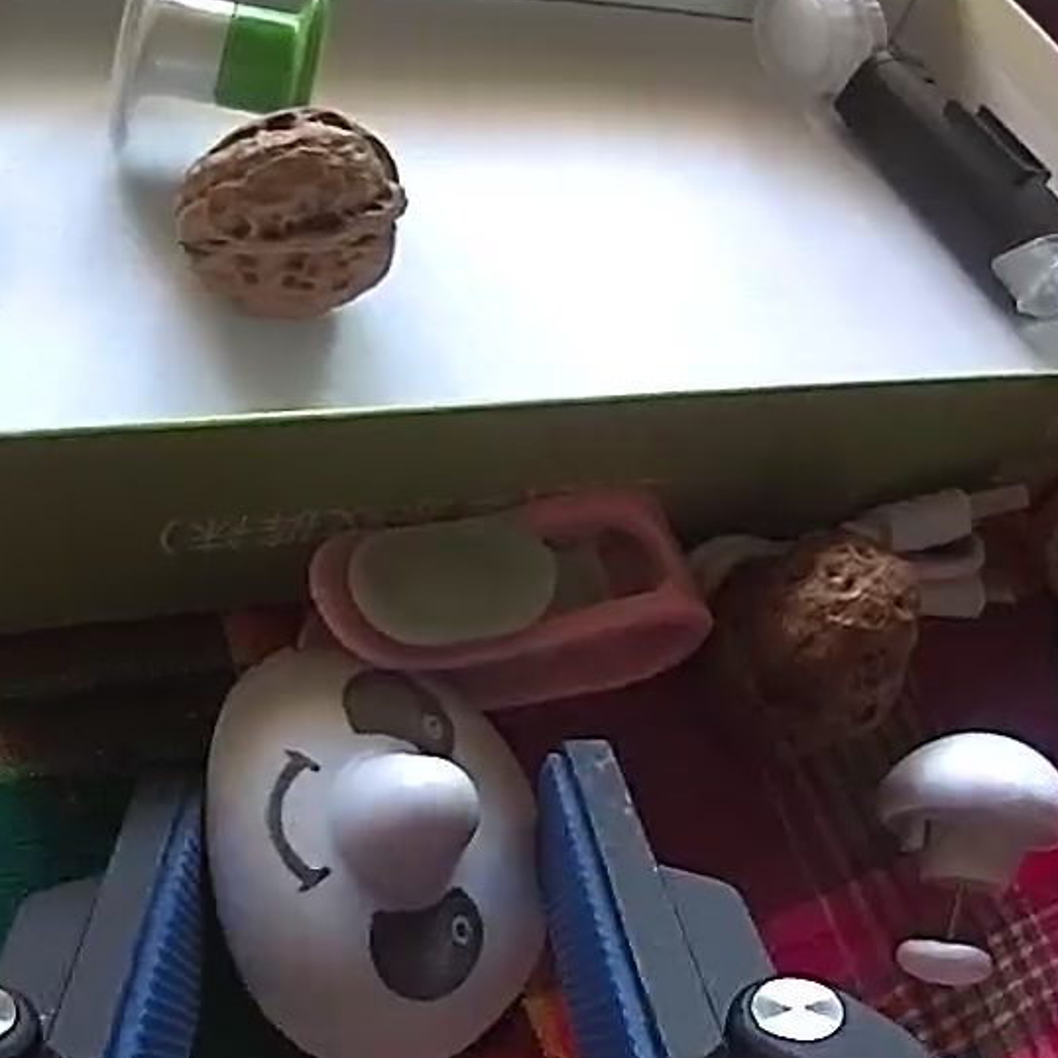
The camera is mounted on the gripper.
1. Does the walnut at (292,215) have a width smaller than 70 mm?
Yes.
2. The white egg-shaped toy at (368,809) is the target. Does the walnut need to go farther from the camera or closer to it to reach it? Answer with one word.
Closer.
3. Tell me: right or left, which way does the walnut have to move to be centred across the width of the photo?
Right.
